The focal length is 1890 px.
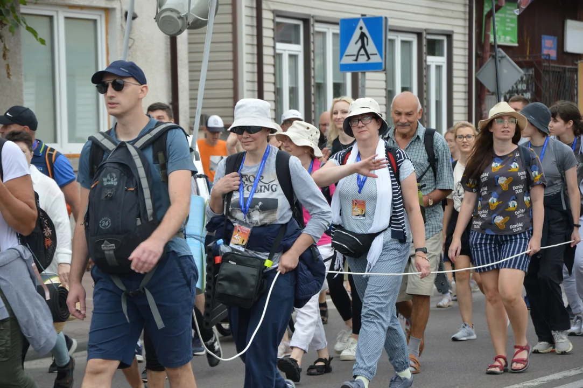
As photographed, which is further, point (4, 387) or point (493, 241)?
point (493, 241)

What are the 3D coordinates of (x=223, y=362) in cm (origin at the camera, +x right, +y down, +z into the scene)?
(-55, 137, 1538)

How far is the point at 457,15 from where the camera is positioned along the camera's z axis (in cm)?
4431

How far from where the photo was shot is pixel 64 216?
12969 mm

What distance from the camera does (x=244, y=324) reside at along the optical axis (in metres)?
10.5

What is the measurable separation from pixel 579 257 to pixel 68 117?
38.5ft

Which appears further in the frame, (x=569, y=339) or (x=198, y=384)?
(x=569, y=339)

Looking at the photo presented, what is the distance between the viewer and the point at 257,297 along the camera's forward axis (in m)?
10.2

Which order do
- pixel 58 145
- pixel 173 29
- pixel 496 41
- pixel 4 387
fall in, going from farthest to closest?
pixel 496 41
pixel 58 145
pixel 173 29
pixel 4 387

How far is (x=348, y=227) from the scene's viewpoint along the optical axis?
488 inches

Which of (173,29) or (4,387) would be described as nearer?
(4,387)

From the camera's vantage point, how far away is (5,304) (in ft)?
28.7

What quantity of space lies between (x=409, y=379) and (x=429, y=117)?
31808 millimetres

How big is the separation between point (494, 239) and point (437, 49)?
3040 cm

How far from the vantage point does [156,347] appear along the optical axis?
30.3 ft

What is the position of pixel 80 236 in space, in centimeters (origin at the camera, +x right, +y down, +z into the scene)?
(-105, 21, 941)

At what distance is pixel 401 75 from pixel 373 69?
65.0ft

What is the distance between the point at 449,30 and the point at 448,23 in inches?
7.3

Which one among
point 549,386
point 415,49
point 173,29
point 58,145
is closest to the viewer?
point 549,386

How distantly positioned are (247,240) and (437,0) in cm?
3310

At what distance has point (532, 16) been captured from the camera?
167 feet

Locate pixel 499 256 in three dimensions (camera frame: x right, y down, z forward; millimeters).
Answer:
(1547, 462, 14031)

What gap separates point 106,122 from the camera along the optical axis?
27422mm
